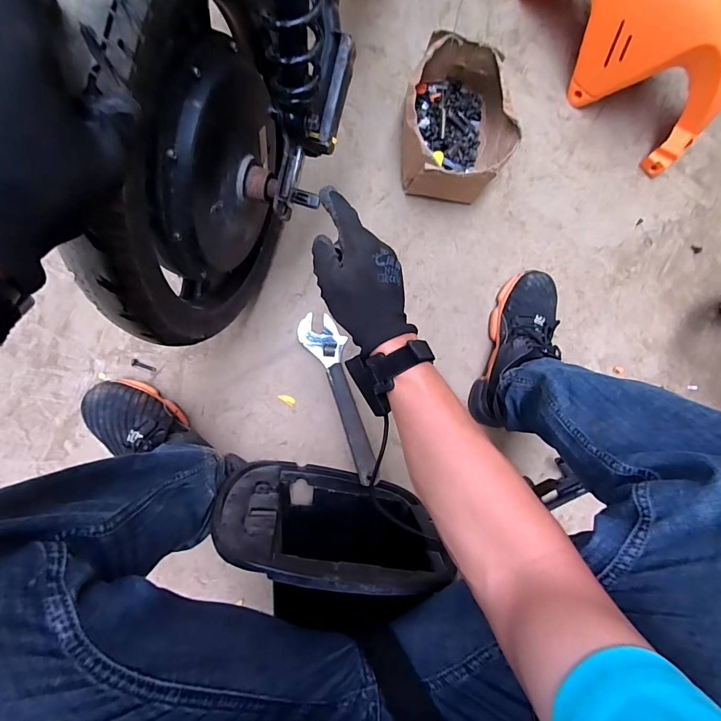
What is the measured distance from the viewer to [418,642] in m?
0.339

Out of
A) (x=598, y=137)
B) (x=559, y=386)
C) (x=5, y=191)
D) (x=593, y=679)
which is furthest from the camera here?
(x=598, y=137)

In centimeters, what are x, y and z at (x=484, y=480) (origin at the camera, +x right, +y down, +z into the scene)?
(9.8, 9.4, 29.2)

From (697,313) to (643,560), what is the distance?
0.717m

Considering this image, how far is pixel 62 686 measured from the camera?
0.168 meters

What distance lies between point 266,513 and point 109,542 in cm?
25.6

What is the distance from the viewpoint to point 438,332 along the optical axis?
0.649m

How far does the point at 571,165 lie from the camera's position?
68.6 cm

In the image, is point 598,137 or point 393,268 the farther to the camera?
point 598,137

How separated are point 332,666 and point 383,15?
0.891m

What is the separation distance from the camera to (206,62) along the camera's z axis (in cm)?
30.2

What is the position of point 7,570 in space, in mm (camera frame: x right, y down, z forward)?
(-167, 99, 176)

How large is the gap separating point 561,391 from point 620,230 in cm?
48.0

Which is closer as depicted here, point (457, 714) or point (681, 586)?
point (681, 586)

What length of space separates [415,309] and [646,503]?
0.428 metres

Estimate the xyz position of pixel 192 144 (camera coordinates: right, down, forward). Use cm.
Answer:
(-13.8, -17.7, 30.6)

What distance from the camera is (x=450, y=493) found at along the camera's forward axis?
0.986 ft

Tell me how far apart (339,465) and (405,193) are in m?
0.471

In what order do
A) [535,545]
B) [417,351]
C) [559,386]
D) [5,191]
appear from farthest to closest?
1. [559,386]
2. [417,351]
3. [535,545]
4. [5,191]

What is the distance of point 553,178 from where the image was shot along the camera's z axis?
0.680 meters

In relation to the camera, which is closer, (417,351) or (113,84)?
(113,84)

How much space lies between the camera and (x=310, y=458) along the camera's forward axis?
61.8cm

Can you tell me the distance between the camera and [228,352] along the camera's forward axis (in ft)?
1.922
